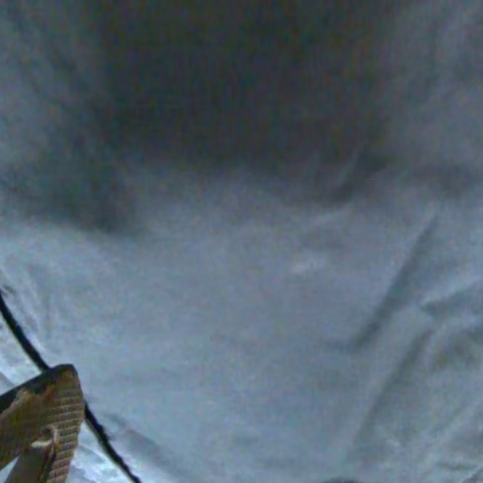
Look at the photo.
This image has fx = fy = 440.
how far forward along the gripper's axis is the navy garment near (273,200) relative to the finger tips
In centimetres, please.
10.8 centimetres.
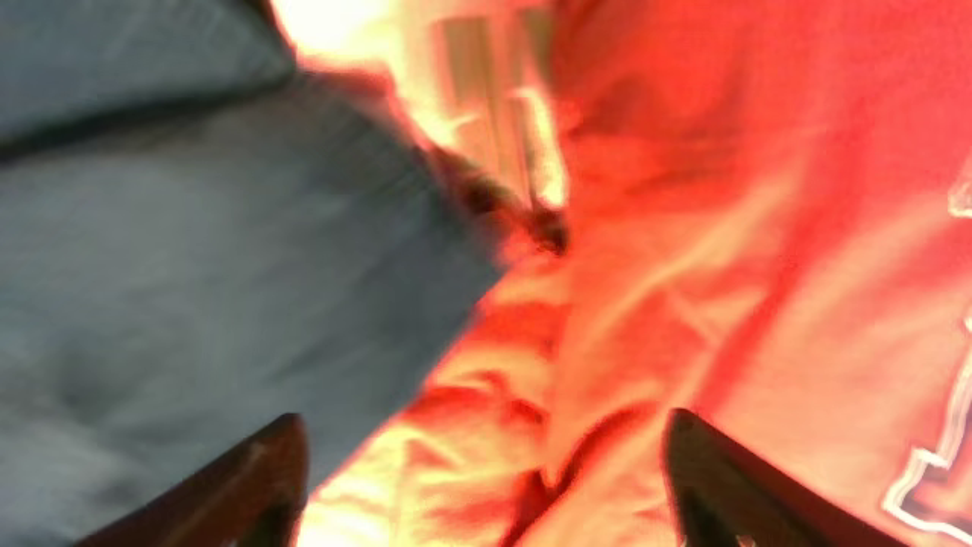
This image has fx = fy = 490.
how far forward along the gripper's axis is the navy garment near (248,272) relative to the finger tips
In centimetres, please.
11.0 centimetres.
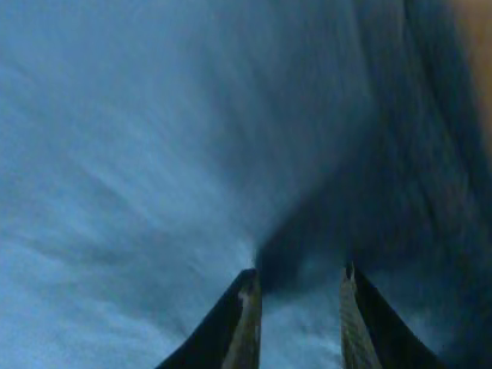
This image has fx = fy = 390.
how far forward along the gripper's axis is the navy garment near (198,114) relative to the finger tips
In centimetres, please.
3.6 centimetres.
